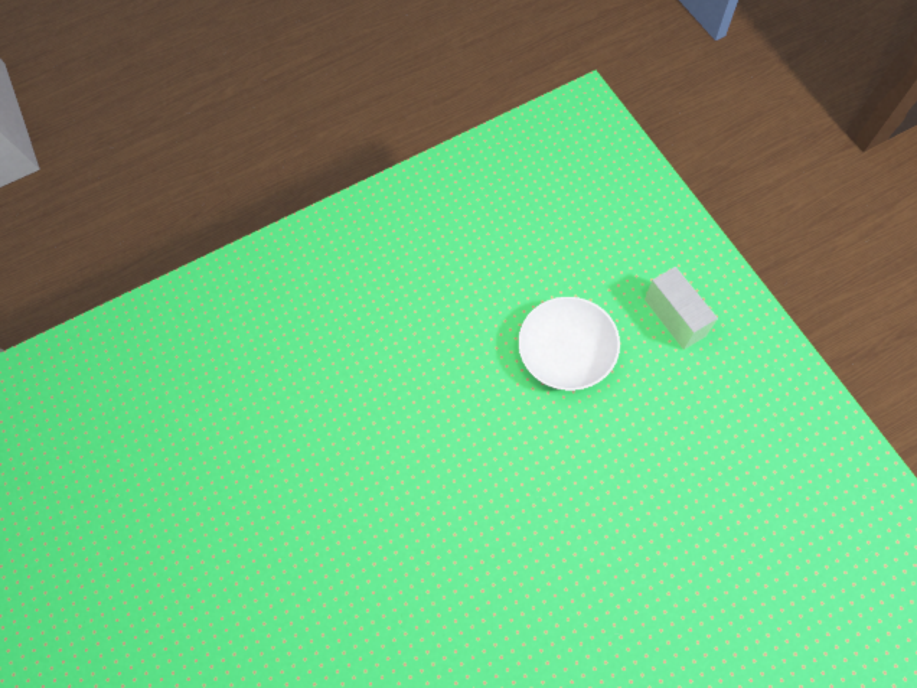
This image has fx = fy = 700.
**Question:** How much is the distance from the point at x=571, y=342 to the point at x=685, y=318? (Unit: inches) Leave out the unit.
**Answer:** 6.5

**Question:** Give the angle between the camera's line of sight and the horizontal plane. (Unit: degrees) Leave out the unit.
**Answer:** 68

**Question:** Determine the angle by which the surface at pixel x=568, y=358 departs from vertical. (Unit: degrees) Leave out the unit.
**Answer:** 90

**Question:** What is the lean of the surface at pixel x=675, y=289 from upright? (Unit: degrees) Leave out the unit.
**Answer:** 90

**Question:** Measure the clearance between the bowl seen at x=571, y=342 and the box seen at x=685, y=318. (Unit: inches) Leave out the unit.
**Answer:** 2.9

